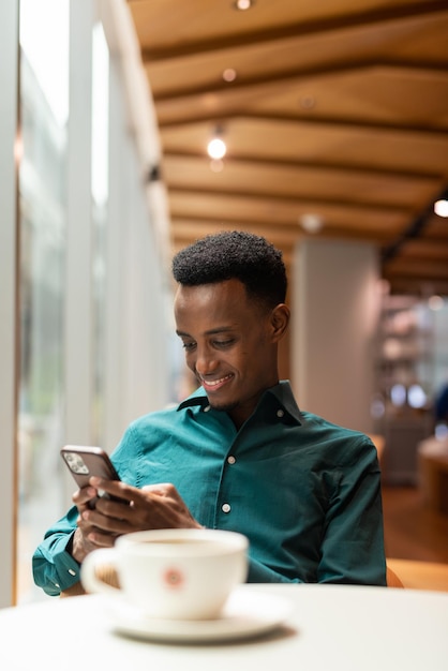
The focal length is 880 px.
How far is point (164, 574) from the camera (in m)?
0.83
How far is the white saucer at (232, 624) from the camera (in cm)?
82.4
